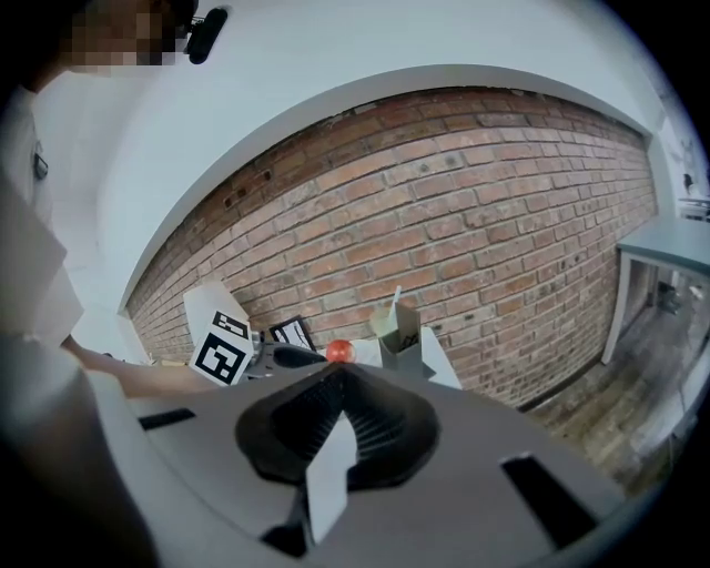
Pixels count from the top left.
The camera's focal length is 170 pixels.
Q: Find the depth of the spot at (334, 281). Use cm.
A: It's about 50.0 cm away.
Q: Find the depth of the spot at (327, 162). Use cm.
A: It's about 42.0 cm away.
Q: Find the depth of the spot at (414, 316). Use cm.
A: It's about 28.0 cm away.
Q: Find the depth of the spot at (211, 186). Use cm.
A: It's about 41.7 cm away.
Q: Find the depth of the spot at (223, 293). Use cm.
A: It's about 48.3 cm away.
